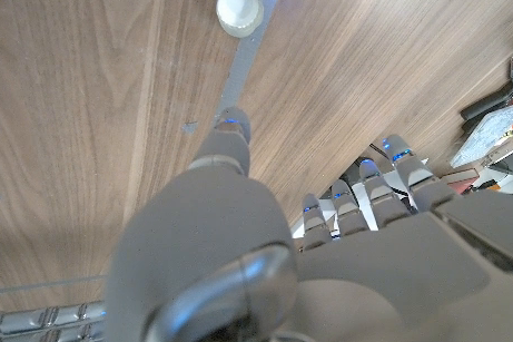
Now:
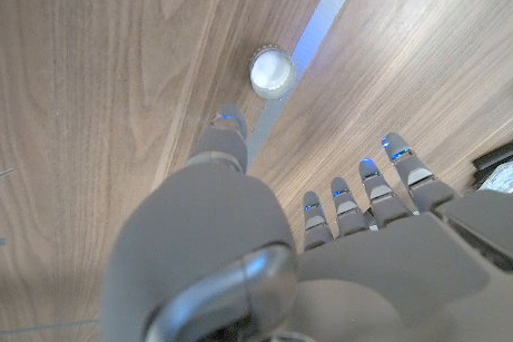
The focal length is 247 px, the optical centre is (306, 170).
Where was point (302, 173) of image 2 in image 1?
[284, 122]
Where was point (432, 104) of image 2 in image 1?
[410, 44]
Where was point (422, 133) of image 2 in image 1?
[403, 76]
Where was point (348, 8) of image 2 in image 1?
out of view
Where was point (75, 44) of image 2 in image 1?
out of view
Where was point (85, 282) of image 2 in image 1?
[85, 238]
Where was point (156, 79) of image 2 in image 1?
[121, 18]
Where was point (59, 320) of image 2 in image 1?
[67, 276]
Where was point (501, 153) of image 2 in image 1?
[488, 101]
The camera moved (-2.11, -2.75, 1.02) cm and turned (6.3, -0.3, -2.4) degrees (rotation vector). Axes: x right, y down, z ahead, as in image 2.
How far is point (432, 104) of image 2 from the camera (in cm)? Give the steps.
Match in image 1: (410, 44)
Lens distortion: small, but non-square pixels can throw off triangulation
Depth by eye ≈ 30.7 cm
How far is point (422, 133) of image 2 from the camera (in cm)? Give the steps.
Match in image 1: (403, 76)
Lens distortion: small, but non-square pixels can throw off triangulation
Depth by eye ≈ 34.5 cm
